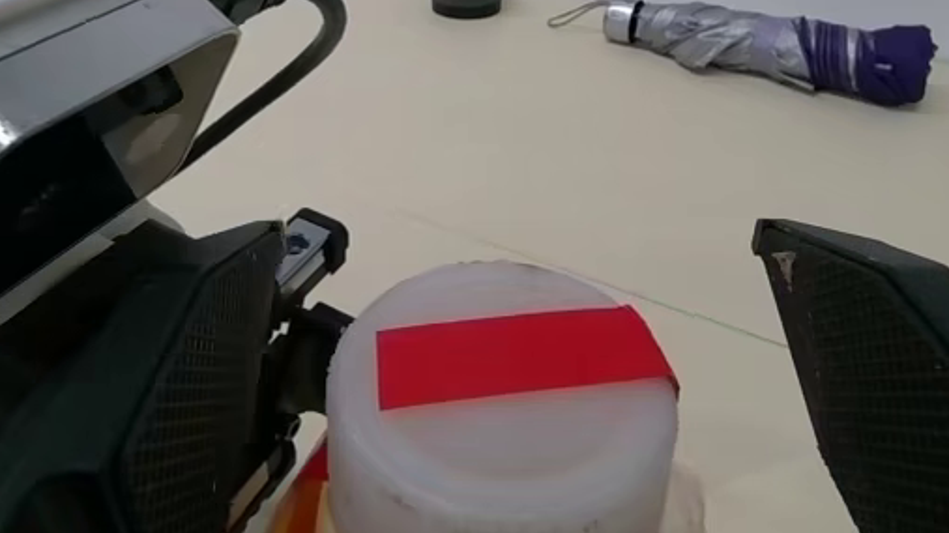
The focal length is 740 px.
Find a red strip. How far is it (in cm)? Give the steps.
Pixel: (586, 346)
Endpoints: (378, 366), (659, 347)
Size in pixels = sqrt((659 - 378)^2 + (366 - 347)^2) = 282 px
Actual size: about 3.7 cm
Distance from the camera = focal length * actual size / size in pixels = 740 * 3.7 / 282 = 9.7 cm
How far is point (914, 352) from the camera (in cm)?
6.9
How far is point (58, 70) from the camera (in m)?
0.089
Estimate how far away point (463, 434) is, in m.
0.085
